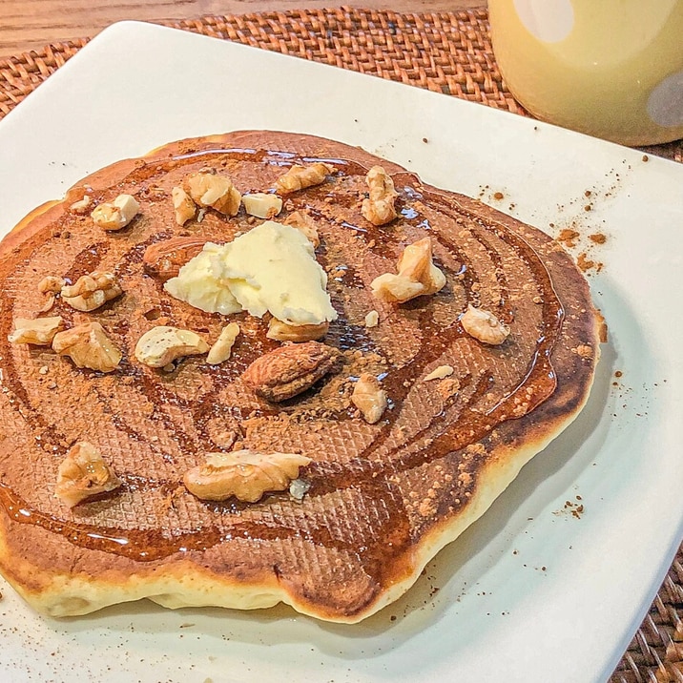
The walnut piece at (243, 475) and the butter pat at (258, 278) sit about 2.0 inches from each other.
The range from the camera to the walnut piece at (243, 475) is 10.7 inches.
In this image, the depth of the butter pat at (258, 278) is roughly 11.8 inches.
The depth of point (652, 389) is 12.6 inches.
